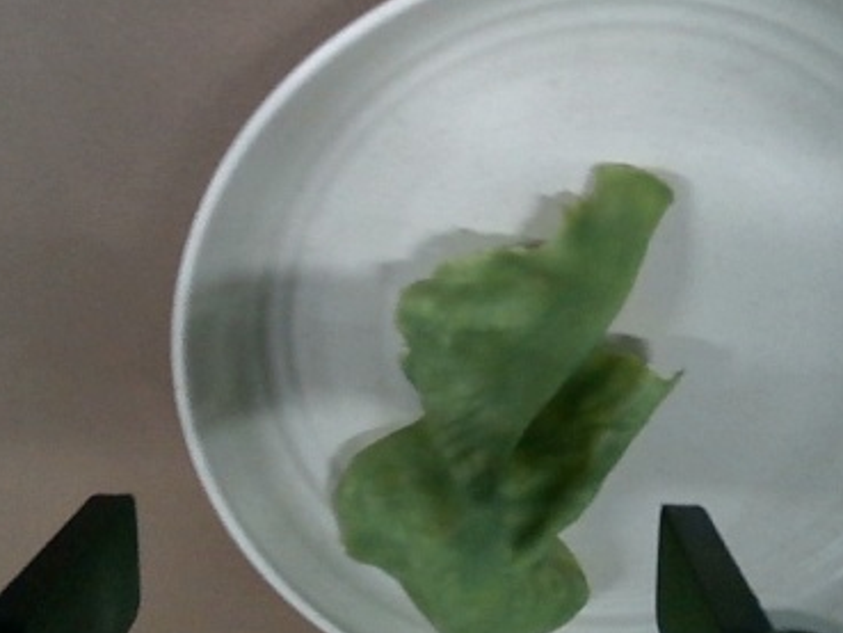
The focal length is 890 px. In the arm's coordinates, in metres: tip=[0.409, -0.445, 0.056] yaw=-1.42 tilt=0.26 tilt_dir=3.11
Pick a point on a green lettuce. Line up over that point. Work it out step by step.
Green lettuce: pixel (455, 503)
Going straight down, the gripper lands at: (423, 381)
Gap right in the image ≈ 0.010 m
Gap up in the image ≈ -0.011 m
Image right, in the arm's axes = (cos(yaw), sin(yaw)) = (cos(-1.42), sin(-1.42)) = (0.150, -0.989)
Image up, in the arm's axes = (-sin(yaw), cos(yaw)) = (0.989, 0.150)
Move = gap right · image right + gap up · image up = 0.010 · (0.150, -0.989) + (-0.011) · (0.989, 0.150) = (-0.009, -0.012) m
Target = tip + move = (0.409, -0.445) + (-0.009, -0.012) = (0.400, -0.457) m
Length of the move = √((-0.009)² + (-0.012)²) = 0.015 m
Lined up before the move (within 0.02 m)? 0.015 < 0.02, so yes
